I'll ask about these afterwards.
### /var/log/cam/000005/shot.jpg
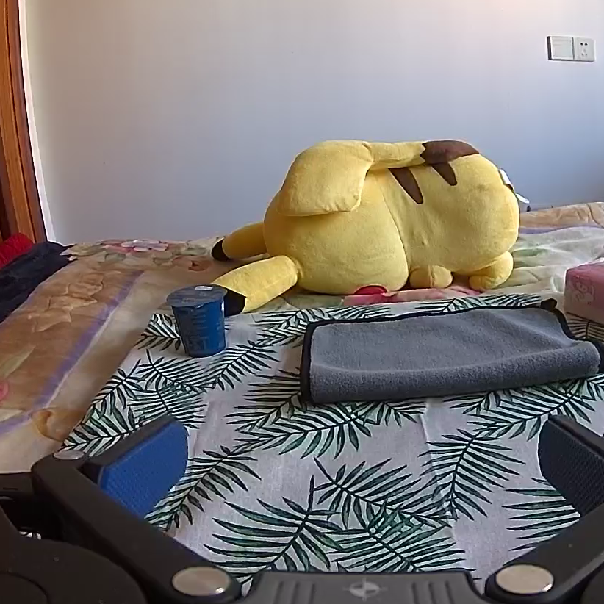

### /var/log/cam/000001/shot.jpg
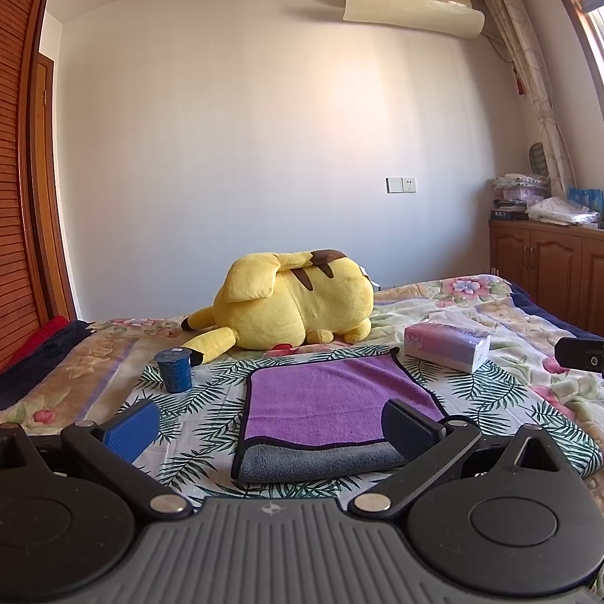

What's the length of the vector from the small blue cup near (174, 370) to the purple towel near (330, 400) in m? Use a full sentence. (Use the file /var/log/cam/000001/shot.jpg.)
The 3D distance between the small blue cup near (174, 370) and the purple towel near (330, 400) comes to 0.264 m.
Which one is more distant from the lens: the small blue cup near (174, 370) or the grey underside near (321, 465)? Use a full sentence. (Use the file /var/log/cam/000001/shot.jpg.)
Between the small blue cup near (174, 370) and the grey underside near (321, 465), the one lying at greater depth is the small blue cup.
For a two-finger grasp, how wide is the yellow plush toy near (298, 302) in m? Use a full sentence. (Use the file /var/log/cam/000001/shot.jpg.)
The estimated width of the yellow plush toy near (298, 302) is 0.216 m.
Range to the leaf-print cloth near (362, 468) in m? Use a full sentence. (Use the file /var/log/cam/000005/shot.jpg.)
The z-distance from the camera to the leaf-print cloth near (362, 468) is 0.396 m.
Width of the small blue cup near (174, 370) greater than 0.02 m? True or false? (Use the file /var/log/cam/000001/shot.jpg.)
True
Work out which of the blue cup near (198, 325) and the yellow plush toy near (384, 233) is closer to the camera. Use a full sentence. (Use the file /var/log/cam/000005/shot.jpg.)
Measured from the camera, the closer of the blue cup near (198, 325) and the yellow plush toy near (384, 233) is the blue cup.
